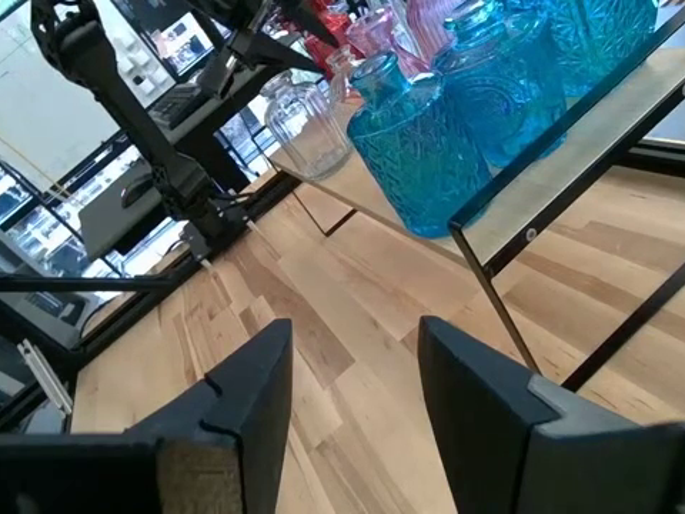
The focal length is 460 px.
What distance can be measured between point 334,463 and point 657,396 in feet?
0.798

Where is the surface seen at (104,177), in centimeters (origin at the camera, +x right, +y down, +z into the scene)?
(-160.6, -53.5, 302.5)

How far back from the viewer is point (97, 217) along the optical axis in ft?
4.244

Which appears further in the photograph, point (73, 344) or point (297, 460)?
point (73, 344)

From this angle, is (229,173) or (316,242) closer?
(316,242)

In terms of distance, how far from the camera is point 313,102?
42.1cm

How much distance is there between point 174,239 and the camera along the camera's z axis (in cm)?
101.6

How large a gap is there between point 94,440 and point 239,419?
2.8cm

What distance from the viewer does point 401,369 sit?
431mm

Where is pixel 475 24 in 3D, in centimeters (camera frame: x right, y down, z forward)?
(7.3, -12.9, 26.1)

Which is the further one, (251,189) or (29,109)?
(29,109)

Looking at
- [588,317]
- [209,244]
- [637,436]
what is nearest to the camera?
[637,436]

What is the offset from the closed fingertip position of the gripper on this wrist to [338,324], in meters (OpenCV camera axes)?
(-0.009, 0.057, 0.412)

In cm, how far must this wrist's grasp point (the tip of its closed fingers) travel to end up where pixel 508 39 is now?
21.3

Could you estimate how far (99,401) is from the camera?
69.1 cm

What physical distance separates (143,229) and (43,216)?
2.458m

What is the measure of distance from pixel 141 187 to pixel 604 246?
3.764 feet

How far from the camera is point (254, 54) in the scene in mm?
427

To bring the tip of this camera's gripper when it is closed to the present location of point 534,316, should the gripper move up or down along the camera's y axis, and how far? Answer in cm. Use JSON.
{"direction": "down", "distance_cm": 3.1}

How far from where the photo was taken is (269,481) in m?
0.076

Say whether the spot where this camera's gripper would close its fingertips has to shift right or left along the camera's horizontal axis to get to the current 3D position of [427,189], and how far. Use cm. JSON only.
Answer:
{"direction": "right", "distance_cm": 4.5}

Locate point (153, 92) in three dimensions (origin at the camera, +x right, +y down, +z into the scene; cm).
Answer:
(-123.8, -107.8, 294.7)

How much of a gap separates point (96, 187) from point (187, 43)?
3.716 feet

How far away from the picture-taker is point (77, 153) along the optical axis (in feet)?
9.564

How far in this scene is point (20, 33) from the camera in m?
2.564

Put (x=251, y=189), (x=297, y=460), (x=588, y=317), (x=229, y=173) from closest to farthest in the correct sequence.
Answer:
1. (x=588, y=317)
2. (x=297, y=460)
3. (x=251, y=189)
4. (x=229, y=173)

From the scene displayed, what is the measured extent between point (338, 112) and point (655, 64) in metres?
0.244
